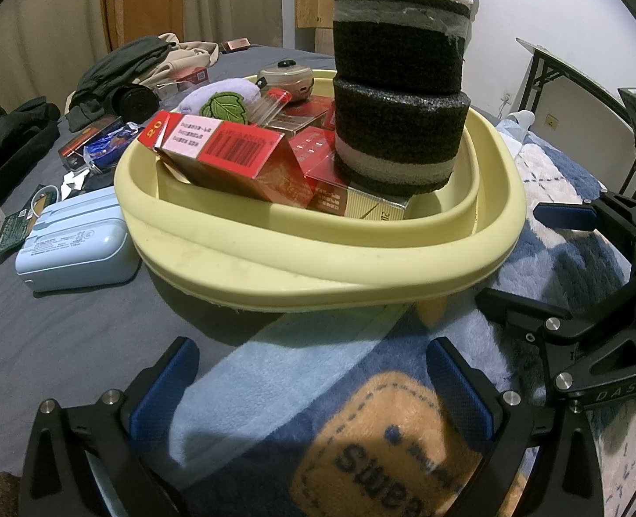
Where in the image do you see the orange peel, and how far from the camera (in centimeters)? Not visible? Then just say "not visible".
not visible
Locate a pale yellow basin and estimate the distance from the camera (centimeters). Not visible? Then just say "not visible".
<323, 263>, 8.0 cm
Guess how far the light blue case at <77, 250> is from the lens. Answer in centimeters. Not visible? Then just say "not visible".
10.3
Check whether the distance from the camera to the spot at pixel <256, 325> exceeds 20 cm.
no
From the camera, how far is the green leaf at <222, 101> in centimeters? Not visible? Then just say "not visible".
14.3
Quick one: depth of the spot at pixel <313, 157> in centimeters?
14.3
